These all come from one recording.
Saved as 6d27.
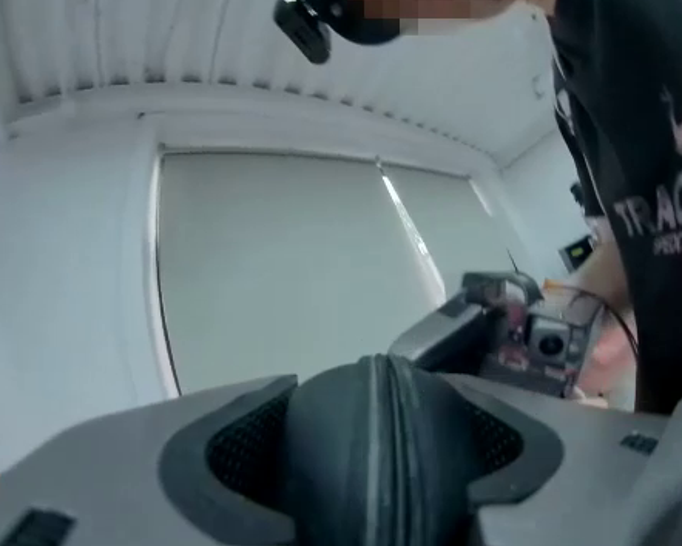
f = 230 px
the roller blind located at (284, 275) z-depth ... 1.2 m.
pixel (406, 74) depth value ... 1.5 m.
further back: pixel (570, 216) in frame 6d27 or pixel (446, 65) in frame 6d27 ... Pixel (570, 216) in frame 6d27.
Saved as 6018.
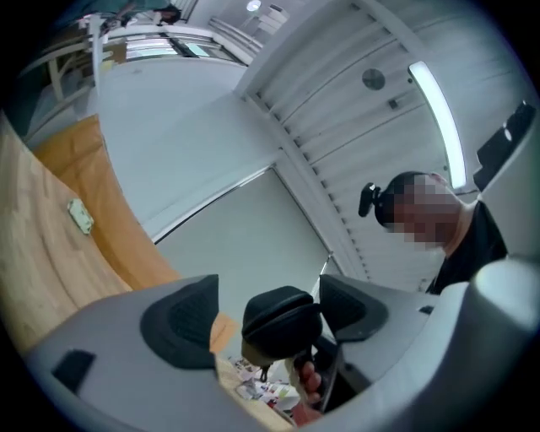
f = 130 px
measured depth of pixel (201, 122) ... 1.0 m.
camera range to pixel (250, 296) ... 1.1 m.
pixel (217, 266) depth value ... 1.0 m.
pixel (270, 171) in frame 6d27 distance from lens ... 1.4 m.
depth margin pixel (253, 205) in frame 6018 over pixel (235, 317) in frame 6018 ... 0.4 m.
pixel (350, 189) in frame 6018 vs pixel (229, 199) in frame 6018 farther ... Pixel (350, 189) in frame 6018.
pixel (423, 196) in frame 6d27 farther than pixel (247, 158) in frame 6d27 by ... 0.7 m.
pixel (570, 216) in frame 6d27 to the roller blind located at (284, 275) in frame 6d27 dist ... 3.6 m.
